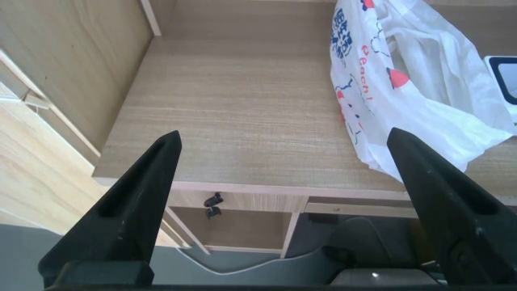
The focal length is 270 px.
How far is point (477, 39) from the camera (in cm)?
52.4
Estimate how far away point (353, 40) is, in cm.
38.5
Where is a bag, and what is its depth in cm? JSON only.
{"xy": [403, 89], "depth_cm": 29.8}
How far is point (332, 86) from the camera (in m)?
0.468
